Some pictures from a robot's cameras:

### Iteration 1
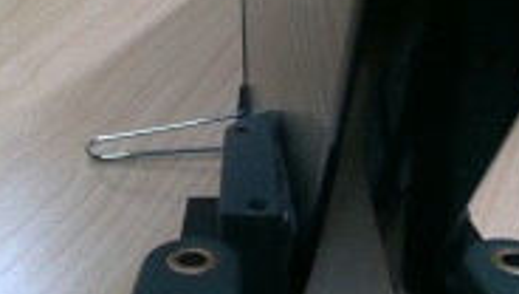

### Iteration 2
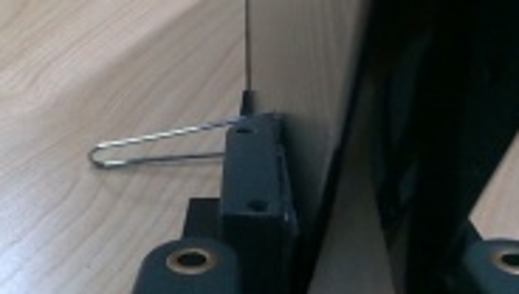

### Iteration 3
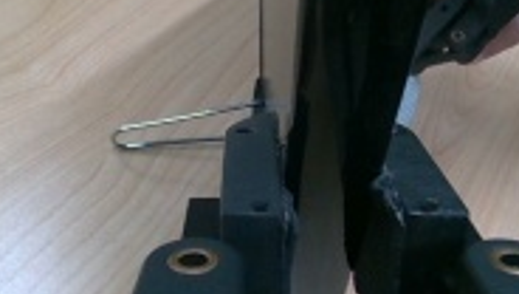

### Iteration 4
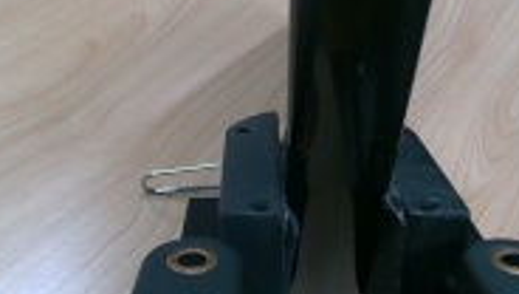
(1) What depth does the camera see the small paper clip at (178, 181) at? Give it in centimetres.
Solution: 30.9
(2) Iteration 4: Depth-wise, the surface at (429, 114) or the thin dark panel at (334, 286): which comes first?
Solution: thin dark panel at (334, 286)
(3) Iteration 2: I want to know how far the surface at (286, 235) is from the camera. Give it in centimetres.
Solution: 8.3
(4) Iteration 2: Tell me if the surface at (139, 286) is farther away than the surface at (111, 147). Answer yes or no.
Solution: no
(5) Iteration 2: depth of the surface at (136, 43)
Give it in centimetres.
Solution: 32.3
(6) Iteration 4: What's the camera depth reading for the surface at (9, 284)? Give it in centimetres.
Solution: 25.0
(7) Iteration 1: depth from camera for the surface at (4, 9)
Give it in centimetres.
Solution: 30.6
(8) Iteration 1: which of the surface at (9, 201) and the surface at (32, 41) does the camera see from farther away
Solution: surface at (32, 41)
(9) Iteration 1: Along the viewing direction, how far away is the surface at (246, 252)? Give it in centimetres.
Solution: 8.2
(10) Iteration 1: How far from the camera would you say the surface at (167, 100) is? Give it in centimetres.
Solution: 30.8
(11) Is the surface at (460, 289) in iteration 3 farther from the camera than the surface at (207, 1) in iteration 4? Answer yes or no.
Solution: no
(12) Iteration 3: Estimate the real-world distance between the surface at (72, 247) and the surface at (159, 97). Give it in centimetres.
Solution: 9.7
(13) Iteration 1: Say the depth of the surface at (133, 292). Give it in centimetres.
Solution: 7.0
